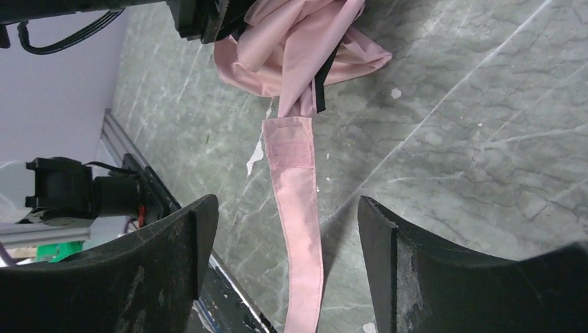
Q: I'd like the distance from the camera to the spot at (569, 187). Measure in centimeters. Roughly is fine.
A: About 14 centimeters.
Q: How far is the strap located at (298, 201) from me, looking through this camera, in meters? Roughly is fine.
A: About 0.20 meters.
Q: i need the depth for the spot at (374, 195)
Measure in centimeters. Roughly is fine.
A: About 21 centimeters.
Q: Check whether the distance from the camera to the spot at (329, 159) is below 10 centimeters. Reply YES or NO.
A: NO.
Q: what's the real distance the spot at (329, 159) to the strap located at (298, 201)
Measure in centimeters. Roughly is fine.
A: About 5 centimeters.
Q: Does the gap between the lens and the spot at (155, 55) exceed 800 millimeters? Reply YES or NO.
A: NO.
